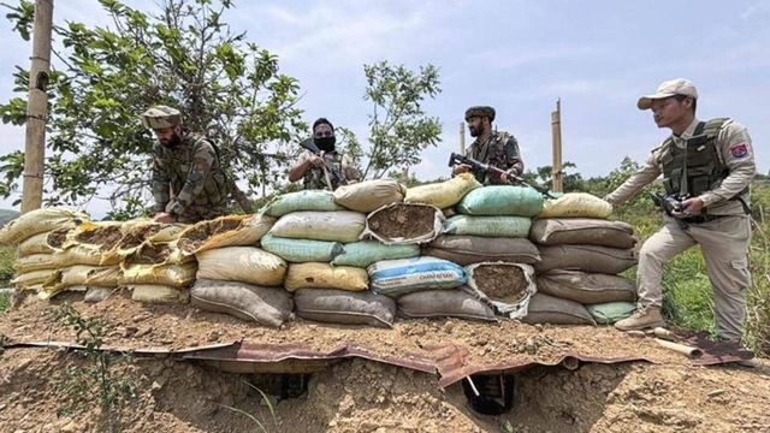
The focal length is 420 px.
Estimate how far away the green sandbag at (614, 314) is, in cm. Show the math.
Edge pixels: (588, 312), (636, 306)
Real size ≈ 30.9 cm
Size in the image = √((636 − 588)² + (312 − 306)²) = 48 px
Distance = focal length × real size / size in the image = 420 × 30.9 / 48 = 270.4 cm
